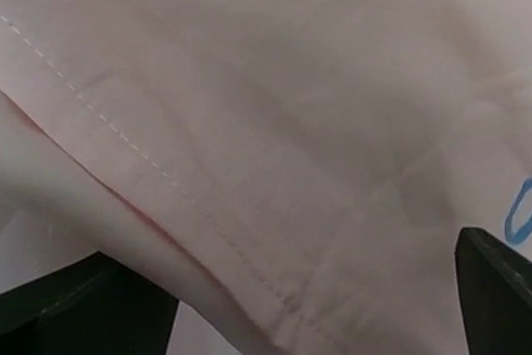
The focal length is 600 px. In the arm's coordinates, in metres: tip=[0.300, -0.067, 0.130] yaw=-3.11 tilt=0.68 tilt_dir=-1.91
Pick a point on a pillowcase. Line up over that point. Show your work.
Pillowcase: pixel (358, 11)
Going straight down, the gripper lands at: (318, 234)
Error right in the picture ≈ 0.010 m
Error up in the picture ≈ 0.055 m
Picture right, in the arm's axes = (cos(yaw), sin(yaw)) = (cos(-3.11), sin(-3.11)) = (-1.000, -0.032)
Picture up, in the arm's axes = (-sin(yaw), cos(yaw)) = (0.032, -1.000)
Move = error right × picture right + error up × picture up = 0.010 × (-1.000, -0.032) + 0.055 × (0.032, -1.000) = (-0.008, -0.055) m
New position = tip + move = (0.300, -0.067) + (-0.008, -0.055) = (0.292, -0.122) m
Length of the move = √((-0.008)² + (-0.055)²) = 0.056 m
Lined up already (within 0.02 m)? 0.056 ≥ 0.02, so no
